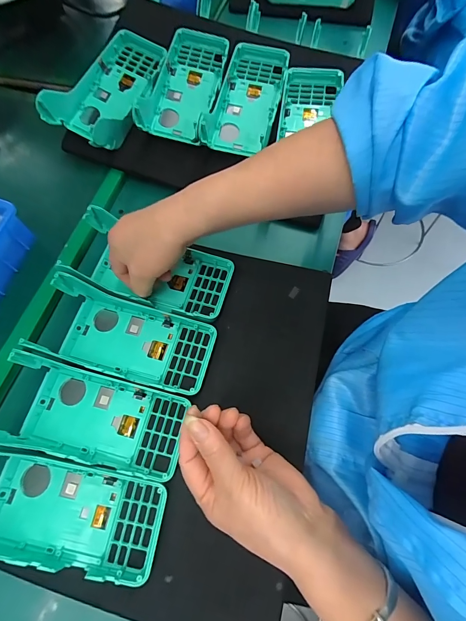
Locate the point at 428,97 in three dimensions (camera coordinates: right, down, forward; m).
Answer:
(0.128, -0.139, 0.211)

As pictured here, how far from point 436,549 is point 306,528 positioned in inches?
3.98

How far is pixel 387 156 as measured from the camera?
0.231 meters

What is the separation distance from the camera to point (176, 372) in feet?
1.081

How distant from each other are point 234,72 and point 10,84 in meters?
0.383

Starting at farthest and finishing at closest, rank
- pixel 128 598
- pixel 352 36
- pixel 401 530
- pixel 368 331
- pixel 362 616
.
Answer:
1. pixel 352 36
2. pixel 368 331
3. pixel 128 598
4. pixel 362 616
5. pixel 401 530

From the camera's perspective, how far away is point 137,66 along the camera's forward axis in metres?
0.436

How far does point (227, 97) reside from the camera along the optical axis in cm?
42.4

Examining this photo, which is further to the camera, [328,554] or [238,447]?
[238,447]

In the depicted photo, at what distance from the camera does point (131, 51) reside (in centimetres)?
43.6

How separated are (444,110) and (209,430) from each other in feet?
0.904

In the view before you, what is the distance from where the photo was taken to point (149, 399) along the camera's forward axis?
31.7 centimetres

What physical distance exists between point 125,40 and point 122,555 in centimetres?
59.2

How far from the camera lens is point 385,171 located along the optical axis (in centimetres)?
23.8

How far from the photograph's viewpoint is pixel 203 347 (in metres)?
0.339

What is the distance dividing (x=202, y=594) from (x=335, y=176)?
1.160 feet

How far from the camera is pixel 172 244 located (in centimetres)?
27.7

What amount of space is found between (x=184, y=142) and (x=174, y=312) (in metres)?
0.229

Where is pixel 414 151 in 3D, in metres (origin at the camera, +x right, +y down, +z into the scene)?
(0.126, -0.111, 0.224)

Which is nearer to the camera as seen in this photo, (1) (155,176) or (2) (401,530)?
(2) (401,530)

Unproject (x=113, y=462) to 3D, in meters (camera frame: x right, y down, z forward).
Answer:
(-0.110, 0.140, 0.297)

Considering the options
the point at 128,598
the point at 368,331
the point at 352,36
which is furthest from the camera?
the point at 352,36

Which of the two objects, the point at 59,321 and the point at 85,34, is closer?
the point at 59,321
